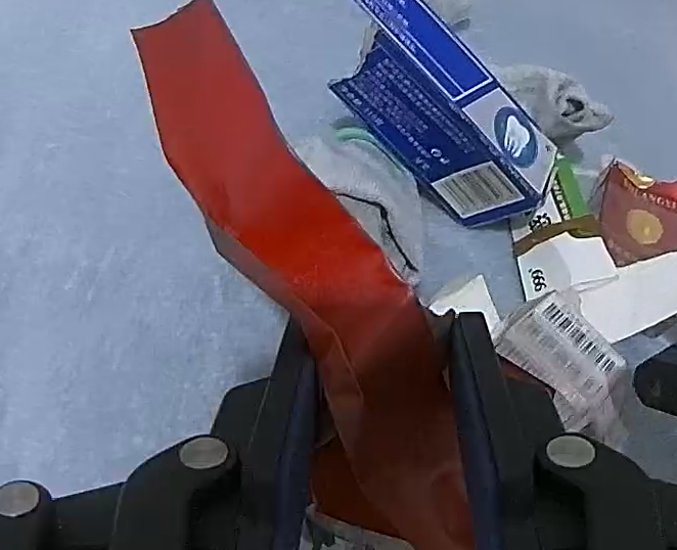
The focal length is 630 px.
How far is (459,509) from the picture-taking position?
113 millimetres

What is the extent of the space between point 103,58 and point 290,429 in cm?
26.7

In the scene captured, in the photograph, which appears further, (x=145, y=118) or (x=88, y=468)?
(x=145, y=118)

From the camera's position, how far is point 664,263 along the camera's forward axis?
26.0cm

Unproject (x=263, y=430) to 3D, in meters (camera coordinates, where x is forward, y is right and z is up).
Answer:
(0.090, -0.011, -0.023)

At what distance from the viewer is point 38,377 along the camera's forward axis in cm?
20.8

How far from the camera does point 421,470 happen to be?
0.12m

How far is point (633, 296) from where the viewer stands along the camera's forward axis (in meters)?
0.26

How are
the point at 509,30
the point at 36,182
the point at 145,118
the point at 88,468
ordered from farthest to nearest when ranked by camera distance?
1. the point at 509,30
2. the point at 145,118
3. the point at 36,182
4. the point at 88,468

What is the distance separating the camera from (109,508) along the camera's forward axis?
0.254 feet

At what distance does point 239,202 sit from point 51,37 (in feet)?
0.82

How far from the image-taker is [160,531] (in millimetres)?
70

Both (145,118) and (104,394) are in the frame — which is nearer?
(104,394)

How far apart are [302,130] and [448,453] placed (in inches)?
8.50

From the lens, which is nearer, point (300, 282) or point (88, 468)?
point (300, 282)

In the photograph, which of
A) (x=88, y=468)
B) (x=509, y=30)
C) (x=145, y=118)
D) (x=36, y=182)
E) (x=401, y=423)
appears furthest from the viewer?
(x=509, y=30)

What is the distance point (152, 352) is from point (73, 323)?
0.107 ft

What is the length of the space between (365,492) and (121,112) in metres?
0.23

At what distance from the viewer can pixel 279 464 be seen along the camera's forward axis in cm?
8.4

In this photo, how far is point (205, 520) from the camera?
0.08m

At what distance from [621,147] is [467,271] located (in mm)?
160

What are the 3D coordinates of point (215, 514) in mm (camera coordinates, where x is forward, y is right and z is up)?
(78, -16, -32)

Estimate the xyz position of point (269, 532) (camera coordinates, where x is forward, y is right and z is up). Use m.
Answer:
(0.076, -0.009, -0.033)
